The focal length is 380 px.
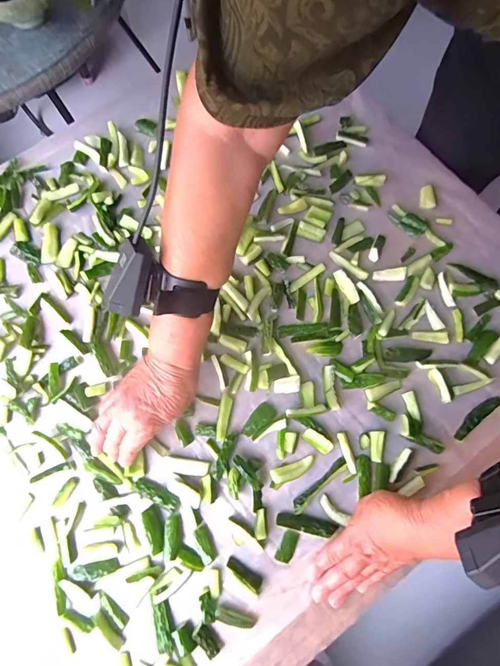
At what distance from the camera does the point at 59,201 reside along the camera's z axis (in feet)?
1.775

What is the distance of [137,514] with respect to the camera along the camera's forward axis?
438mm

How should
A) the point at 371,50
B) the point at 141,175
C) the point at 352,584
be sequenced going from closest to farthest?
1. the point at 371,50
2. the point at 352,584
3. the point at 141,175

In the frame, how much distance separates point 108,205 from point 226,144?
302 millimetres

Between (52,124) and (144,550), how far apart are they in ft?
4.007

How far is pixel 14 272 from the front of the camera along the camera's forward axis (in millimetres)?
513

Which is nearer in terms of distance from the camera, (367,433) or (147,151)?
(367,433)

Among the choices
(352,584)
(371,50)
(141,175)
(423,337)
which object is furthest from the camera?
(141,175)

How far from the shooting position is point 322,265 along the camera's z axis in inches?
19.59

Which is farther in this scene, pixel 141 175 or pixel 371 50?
pixel 141 175

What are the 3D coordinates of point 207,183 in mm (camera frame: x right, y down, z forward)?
(-33, -116, 295)

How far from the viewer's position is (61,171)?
0.548m

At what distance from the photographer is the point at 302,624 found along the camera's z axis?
403 mm

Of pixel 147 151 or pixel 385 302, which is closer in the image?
pixel 385 302

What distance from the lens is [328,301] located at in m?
0.492

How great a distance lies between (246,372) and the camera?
1.519ft

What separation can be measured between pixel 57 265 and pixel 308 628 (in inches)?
20.81

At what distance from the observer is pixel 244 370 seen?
0.463 meters

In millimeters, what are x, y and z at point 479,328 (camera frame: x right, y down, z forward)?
(289, -5, 477)

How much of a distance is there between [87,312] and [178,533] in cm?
29.2

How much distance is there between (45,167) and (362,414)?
0.565m

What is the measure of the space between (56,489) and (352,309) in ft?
1.371

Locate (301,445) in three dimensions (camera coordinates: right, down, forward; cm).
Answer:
(6.2, 13.6, 45.5)
